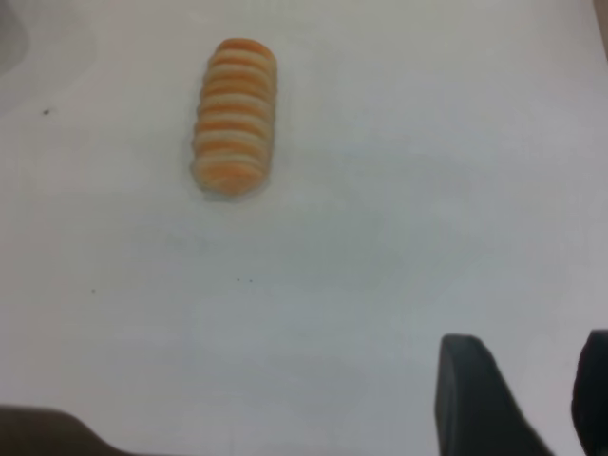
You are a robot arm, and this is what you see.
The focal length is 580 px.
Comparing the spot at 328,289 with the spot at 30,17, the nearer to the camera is the spot at 328,289.
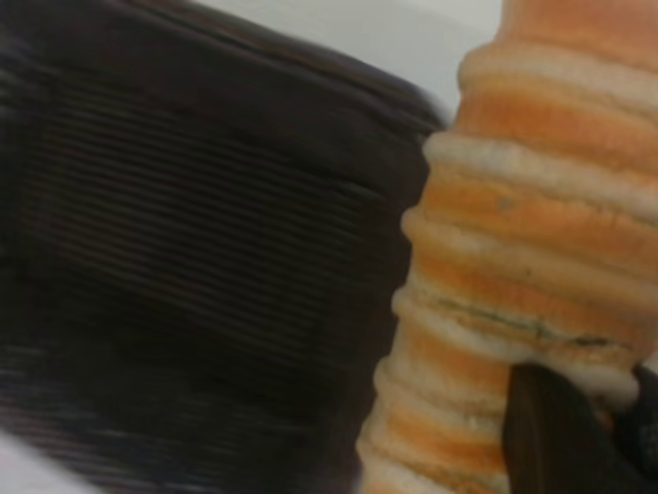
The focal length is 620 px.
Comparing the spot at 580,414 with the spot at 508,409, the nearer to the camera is the spot at 580,414.
